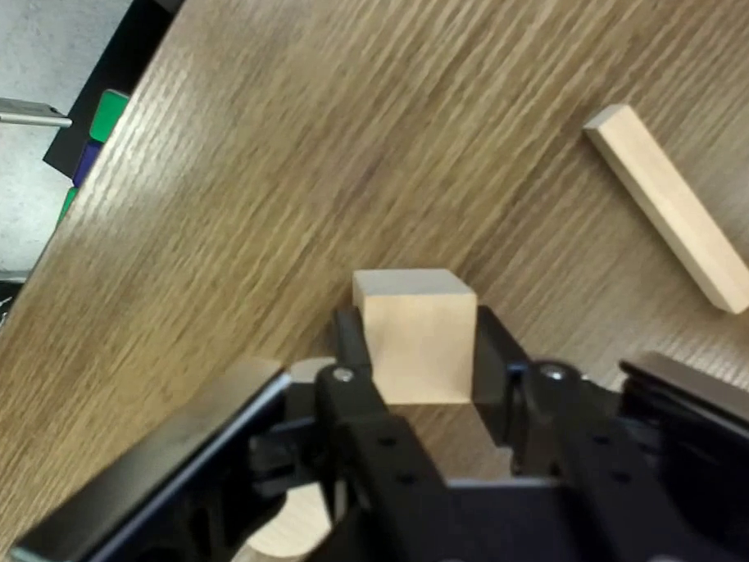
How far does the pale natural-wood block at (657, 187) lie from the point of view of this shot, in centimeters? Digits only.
16.8
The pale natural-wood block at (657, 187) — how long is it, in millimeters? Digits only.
73
